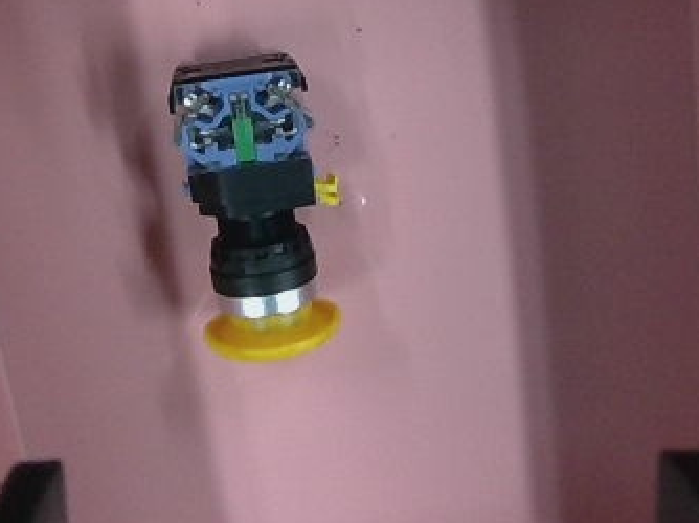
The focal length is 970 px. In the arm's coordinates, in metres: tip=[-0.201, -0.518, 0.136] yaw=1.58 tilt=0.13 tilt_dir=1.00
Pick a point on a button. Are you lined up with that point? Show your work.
Button: pixel (252, 212)
Spot straight below the gripper: (289, 285)
Gap right in the picture: about -0.009 m
Gap up in the picture: about 0.020 m
Picture right, in the arm's axes = (cos(yaw), sin(yaw)) = (cos(1.58), sin(1.58)) = (-0.009, 1.000)
Picture up, in the arm's axes = (-sin(yaw), cos(yaw)) = (-1.000, -0.009)
Move = gap right * picture right + gap up * picture up = -0.009 * (-0.009, 1.000) + 0.020 * (-1.000, -0.009) = (-0.020, -0.009) m
Target = tip + move = (-0.201, -0.518) + (-0.020, -0.009) = (-0.221, -0.527) m
Distance to move = sqrt((-0.020)^2 + (-0.009)^2) = 0.022 m
Lined up (within 0.02 m)? 0.022 >= 0.02, so no
